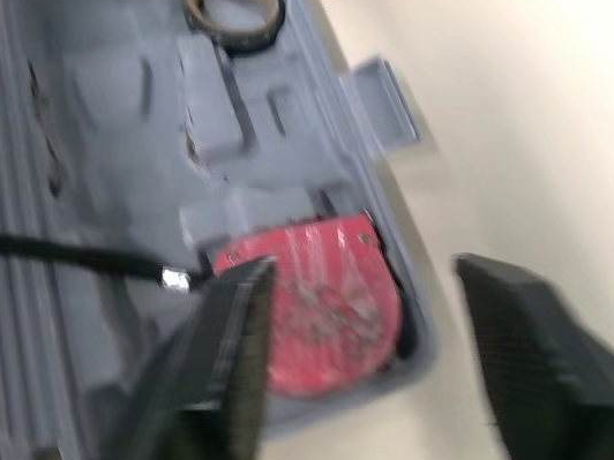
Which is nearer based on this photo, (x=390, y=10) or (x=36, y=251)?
(x=36, y=251)

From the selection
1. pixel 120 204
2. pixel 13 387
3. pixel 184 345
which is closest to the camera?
pixel 184 345

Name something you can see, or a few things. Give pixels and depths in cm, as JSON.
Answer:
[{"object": "red tape measure", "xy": [309, 307], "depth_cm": 14.9}]

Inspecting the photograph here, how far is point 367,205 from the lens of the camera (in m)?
0.166

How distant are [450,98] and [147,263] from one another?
0.145 meters

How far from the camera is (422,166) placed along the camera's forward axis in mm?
184

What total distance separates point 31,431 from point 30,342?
2.6 cm

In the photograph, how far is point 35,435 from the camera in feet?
0.422

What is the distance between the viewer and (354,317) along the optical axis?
0.150 metres

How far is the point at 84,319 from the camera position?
0.474ft

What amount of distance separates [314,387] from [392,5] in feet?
0.579

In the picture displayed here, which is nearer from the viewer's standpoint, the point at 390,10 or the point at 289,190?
the point at 289,190

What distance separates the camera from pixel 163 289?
0.506ft

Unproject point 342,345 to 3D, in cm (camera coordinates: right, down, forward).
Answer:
(1.2, 3.8, 14.7)

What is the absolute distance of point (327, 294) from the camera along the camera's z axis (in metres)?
0.151

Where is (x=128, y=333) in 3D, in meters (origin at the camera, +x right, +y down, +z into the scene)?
(-0.059, 0.034, 0.148)

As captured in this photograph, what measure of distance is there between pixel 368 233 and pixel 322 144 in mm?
41

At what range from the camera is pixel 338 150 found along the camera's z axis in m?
0.172
